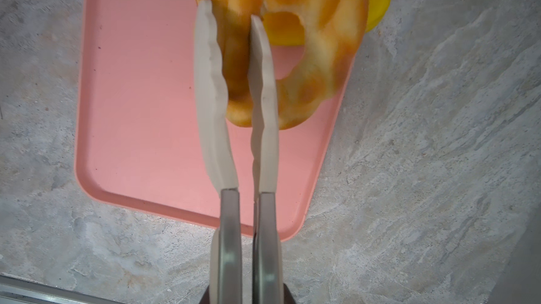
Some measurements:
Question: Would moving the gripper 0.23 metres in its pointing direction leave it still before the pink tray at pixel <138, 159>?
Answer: No

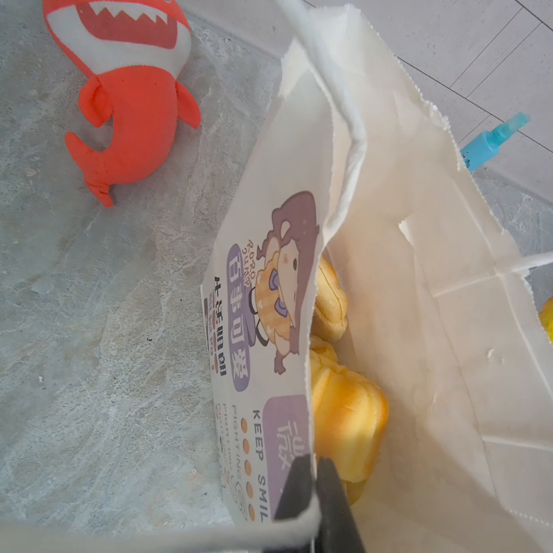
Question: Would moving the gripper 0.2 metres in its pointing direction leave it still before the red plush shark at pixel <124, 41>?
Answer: Yes

